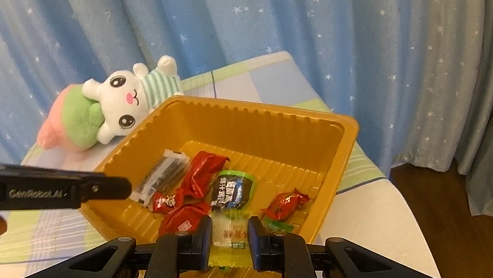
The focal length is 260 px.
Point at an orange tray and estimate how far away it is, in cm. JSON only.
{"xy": [288, 148], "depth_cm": 28.7}
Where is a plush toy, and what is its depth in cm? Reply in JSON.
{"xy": [127, 95], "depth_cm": 42.0}
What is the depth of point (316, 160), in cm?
27.1
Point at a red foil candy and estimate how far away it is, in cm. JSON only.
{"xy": [285, 204], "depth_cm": 24.0}
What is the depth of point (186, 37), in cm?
62.6
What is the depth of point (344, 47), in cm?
65.3
